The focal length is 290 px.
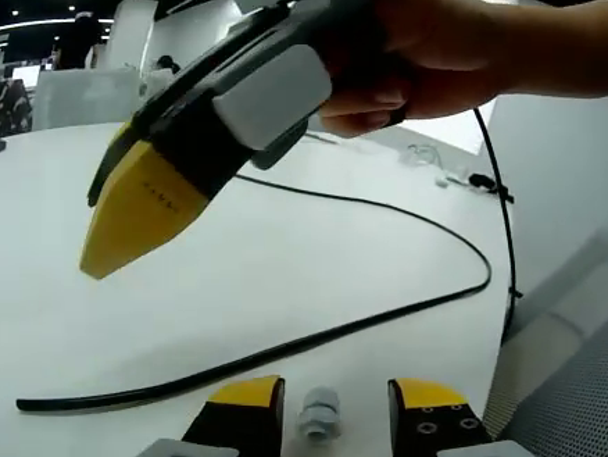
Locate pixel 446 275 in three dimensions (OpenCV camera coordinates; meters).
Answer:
(0.189, 0.062, 0.355)

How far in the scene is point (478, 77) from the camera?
0.368 feet

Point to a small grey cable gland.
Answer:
[321, 414]

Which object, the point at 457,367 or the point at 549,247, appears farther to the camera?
the point at 549,247

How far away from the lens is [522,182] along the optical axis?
184.8cm

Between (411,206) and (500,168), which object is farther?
(500,168)

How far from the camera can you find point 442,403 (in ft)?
0.25

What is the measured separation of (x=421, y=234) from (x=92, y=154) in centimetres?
67.6

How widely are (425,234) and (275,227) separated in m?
0.27

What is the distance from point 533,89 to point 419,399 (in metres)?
0.17

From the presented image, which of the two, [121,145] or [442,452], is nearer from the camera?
[442,452]

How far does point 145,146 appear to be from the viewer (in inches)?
3.17

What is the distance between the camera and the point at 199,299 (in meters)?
0.22

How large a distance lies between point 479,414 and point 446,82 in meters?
0.22

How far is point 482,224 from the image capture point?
68.5 cm

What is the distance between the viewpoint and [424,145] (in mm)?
2401

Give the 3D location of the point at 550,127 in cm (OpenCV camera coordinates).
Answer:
(188.8, -85.2, 159.8)

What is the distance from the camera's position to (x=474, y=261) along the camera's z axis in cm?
42.9
